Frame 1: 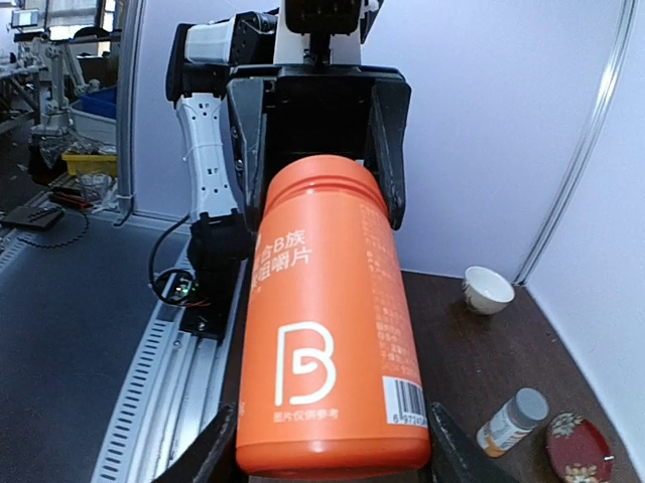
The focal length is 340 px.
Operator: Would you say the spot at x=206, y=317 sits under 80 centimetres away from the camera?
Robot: yes
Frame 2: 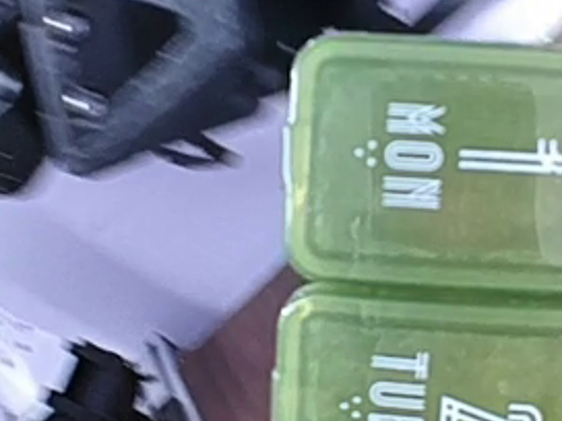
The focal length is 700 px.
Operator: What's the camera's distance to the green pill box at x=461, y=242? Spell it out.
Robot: seven centimetres
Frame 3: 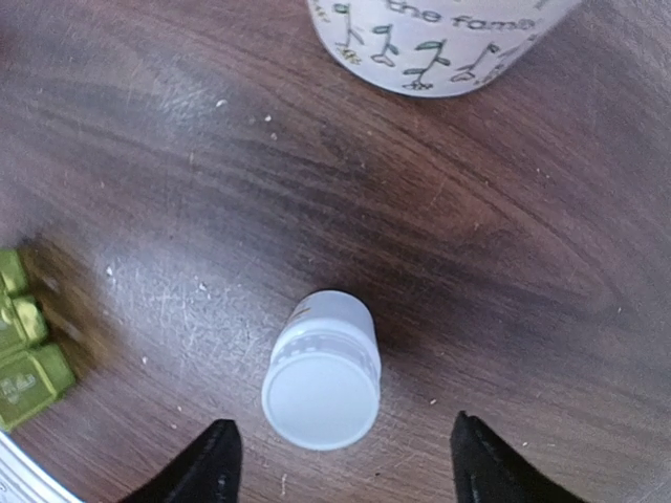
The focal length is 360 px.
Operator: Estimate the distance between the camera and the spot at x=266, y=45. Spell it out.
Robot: thirteen centimetres
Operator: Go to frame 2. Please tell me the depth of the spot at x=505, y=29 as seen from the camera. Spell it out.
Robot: sixty-nine centimetres
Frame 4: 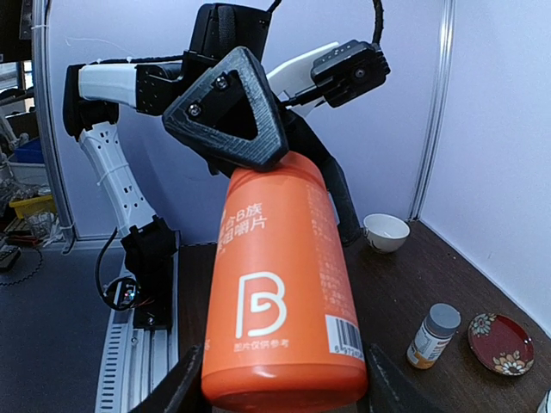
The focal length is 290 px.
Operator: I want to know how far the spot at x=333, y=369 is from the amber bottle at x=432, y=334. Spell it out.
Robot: thirty-eight centimetres
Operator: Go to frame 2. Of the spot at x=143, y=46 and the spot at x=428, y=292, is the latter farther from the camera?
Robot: no
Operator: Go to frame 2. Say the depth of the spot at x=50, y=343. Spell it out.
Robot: fifty-two centimetres
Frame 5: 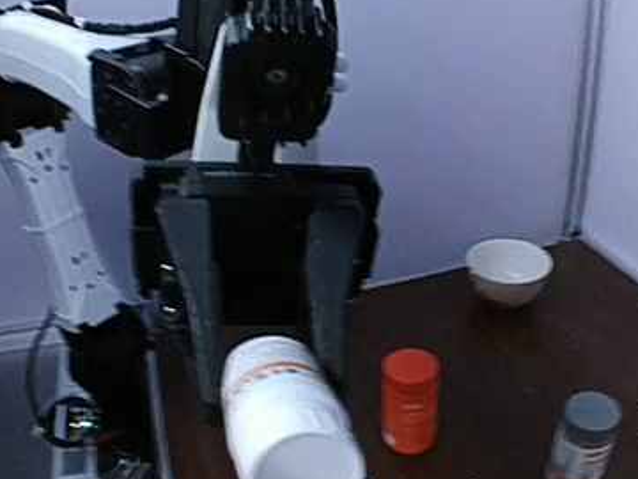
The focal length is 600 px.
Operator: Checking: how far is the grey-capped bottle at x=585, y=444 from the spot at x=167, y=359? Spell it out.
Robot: fifty-one centimetres
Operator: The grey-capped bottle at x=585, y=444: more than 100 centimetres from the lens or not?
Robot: no
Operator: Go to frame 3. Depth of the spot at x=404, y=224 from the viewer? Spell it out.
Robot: thirteen centimetres
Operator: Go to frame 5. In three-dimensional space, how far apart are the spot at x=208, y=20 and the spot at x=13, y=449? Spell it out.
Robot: fifty-seven centimetres
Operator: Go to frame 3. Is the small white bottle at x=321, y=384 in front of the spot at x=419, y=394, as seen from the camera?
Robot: yes
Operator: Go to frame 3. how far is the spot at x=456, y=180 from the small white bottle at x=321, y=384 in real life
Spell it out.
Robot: nine centimetres
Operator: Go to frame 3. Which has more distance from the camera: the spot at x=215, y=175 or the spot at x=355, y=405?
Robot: the spot at x=215, y=175
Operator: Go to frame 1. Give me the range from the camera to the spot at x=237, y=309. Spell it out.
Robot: fifty-three centimetres
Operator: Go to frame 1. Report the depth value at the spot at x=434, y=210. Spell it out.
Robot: seventy-four centimetres
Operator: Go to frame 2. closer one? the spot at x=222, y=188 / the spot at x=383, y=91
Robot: the spot at x=383, y=91
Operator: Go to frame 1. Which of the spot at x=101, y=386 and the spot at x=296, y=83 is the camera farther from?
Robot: the spot at x=101, y=386
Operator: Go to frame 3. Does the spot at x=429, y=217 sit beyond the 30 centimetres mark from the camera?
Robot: no
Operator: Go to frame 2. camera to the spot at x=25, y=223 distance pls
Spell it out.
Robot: sixty-nine centimetres
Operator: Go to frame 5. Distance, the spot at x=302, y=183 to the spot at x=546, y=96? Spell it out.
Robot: seventy-eight centimetres
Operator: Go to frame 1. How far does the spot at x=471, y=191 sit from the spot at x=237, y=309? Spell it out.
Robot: fifty-five centimetres
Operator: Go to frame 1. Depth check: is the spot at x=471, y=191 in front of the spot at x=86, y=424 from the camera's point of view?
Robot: no
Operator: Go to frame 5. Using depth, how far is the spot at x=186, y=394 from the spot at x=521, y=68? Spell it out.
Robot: sixty-six centimetres
